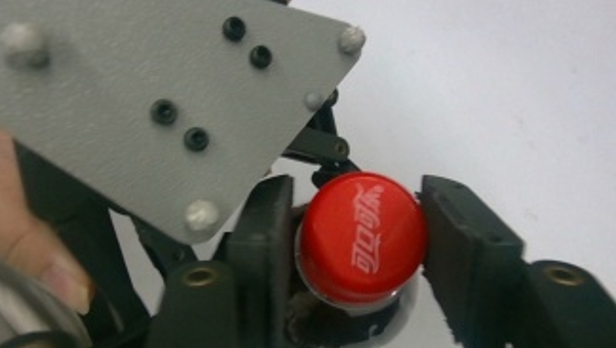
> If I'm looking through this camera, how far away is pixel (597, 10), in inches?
14.2 in
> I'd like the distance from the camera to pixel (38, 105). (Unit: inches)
3.3 in
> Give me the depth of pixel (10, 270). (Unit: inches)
12.5 in
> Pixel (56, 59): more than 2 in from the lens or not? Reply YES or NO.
YES
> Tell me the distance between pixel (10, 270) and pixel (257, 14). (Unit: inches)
12.8 in
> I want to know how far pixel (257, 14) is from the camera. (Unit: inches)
4.0 in
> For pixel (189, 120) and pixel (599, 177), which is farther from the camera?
pixel (599, 177)
